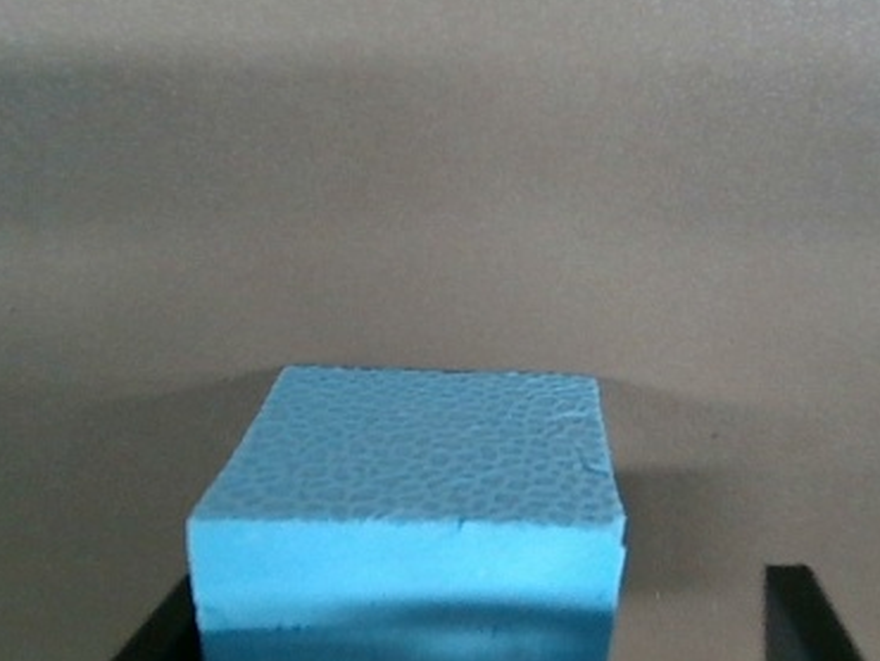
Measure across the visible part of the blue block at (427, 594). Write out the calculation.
True size ≈ 5.7 cm
Endpoints: (193, 594), (617, 594)
Size in pixels = 617 − 193 = 424 px
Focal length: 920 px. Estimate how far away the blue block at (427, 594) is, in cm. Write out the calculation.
Distance = focal length × true size ÷ size in pixels = 920 × 5.7 ÷ 424 = 12.4 cm
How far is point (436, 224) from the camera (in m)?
0.169
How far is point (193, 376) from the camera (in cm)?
17.3
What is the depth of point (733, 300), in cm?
17.5
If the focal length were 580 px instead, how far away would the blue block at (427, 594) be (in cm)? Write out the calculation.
Distance = focal length × true size ÷ size in pixels = 580 × 5.7 ÷ 424 = 7.8 cm
